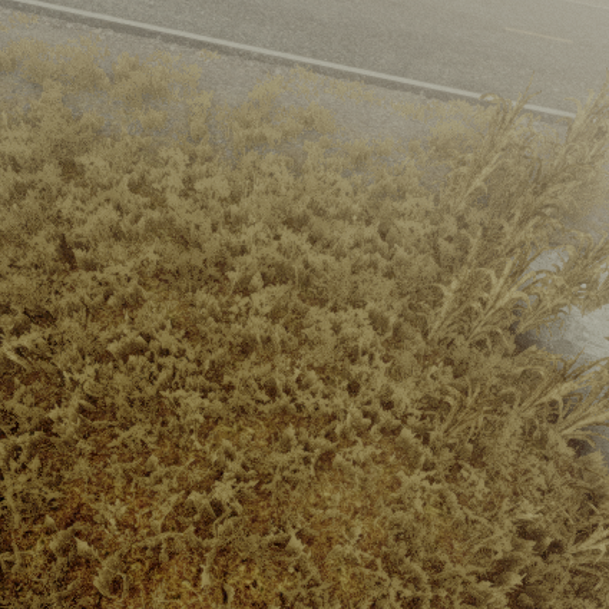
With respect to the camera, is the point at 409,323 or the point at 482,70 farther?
the point at 482,70

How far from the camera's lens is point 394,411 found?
5.46 m

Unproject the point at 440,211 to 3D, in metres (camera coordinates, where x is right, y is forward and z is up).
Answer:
(2.32, 8.17, 1.57)

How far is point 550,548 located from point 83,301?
243 inches

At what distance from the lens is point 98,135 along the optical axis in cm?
818

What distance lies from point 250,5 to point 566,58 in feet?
25.6

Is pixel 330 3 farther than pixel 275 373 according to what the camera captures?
Yes

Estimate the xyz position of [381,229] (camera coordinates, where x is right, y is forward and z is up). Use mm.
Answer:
(1246, 7679, 1184)

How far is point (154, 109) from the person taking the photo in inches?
344

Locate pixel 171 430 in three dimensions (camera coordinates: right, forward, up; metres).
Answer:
(-1.48, 4.92, -1.41)

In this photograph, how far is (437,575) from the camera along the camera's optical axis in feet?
13.9

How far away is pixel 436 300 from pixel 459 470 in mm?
2327

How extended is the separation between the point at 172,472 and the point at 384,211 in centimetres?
505

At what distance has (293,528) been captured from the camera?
4608 mm

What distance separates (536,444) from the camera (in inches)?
223

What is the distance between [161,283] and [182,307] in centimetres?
54

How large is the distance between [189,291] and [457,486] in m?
4.07

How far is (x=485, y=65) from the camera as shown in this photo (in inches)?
443

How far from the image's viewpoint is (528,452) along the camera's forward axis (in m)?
5.06

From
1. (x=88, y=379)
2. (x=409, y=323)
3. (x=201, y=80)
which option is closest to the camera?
(x=88, y=379)

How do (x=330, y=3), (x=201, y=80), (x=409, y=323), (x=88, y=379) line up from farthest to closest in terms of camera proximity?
(x=330, y=3), (x=201, y=80), (x=409, y=323), (x=88, y=379)

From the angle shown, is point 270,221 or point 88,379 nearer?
point 88,379

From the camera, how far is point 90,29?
10.3 meters
